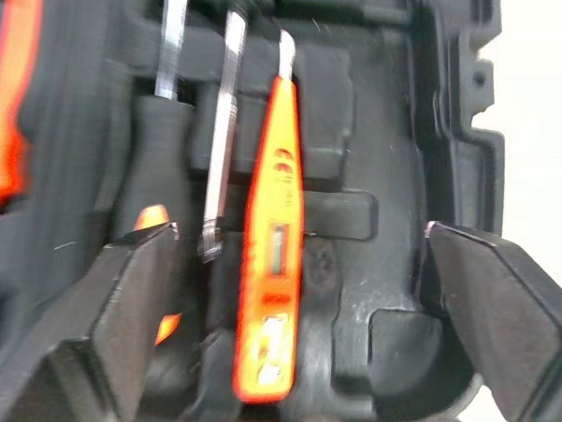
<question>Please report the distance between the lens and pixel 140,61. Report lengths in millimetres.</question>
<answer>132</answer>
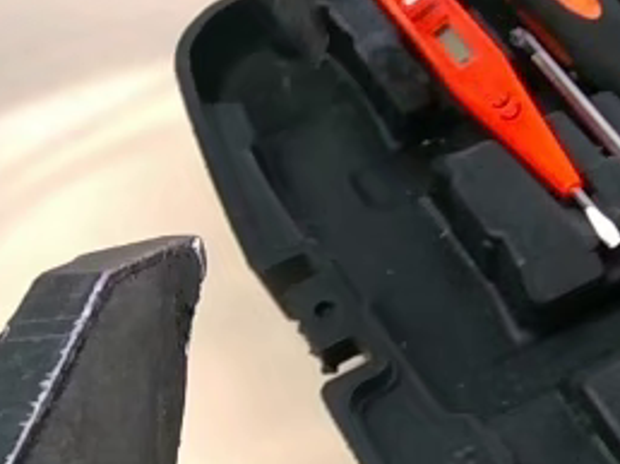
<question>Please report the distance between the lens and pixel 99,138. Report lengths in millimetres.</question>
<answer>308</answer>
